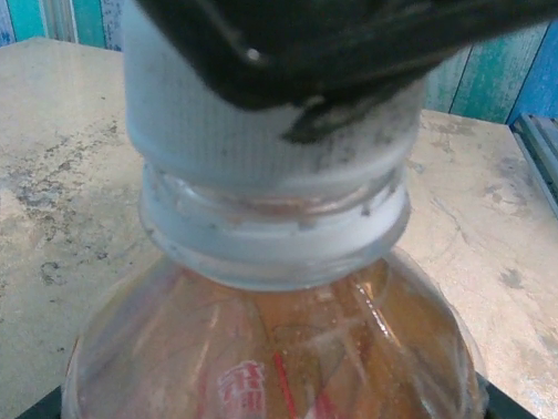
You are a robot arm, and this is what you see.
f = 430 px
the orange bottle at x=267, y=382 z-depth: 6.5 centimetres
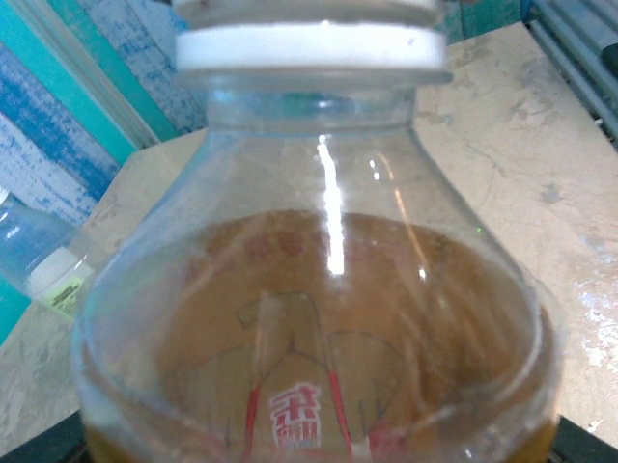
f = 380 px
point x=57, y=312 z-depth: 30.0 centimetres
